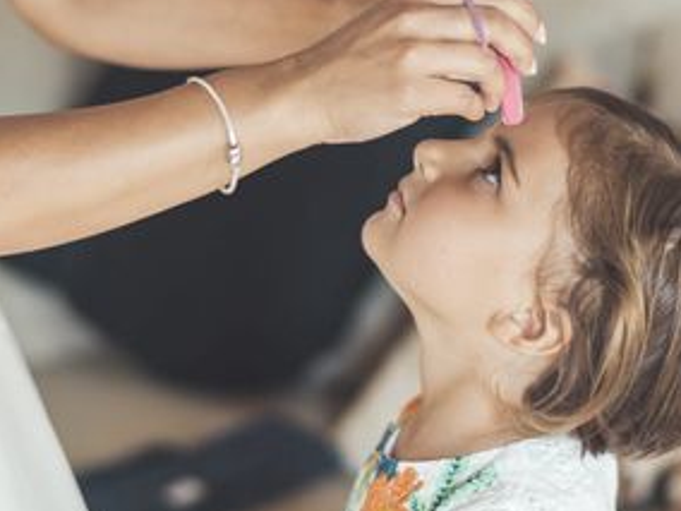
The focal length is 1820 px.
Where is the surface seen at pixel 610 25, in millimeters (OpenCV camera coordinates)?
(364, -310, 2430)

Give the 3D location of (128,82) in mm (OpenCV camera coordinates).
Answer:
(-316, -257, 2726)

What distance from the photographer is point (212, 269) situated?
2.61 metres

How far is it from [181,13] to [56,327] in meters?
1.33

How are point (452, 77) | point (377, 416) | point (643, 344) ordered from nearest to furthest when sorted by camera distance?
point (452, 77), point (643, 344), point (377, 416)

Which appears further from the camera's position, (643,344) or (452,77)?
(643,344)

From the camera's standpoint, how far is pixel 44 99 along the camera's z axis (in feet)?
9.29

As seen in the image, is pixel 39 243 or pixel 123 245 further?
pixel 123 245

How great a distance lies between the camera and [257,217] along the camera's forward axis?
101 inches

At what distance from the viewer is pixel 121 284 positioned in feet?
8.84

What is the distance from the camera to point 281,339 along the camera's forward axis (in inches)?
101

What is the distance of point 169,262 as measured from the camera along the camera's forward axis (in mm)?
2653

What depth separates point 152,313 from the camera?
2.66 metres

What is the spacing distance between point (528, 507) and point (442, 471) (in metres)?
0.09

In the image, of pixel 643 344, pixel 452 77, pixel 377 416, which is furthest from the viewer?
pixel 377 416

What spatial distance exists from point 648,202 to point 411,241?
0.19 meters

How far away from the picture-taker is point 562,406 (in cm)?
141

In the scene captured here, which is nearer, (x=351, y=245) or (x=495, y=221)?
(x=495, y=221)

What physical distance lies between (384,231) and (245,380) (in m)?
1.20

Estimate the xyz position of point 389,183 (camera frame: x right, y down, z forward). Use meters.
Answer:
(0.07, -0.10, 2.46)

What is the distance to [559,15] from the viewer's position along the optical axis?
7.99 ft

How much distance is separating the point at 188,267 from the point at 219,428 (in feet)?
0.78

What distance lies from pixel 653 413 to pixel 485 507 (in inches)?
6.5
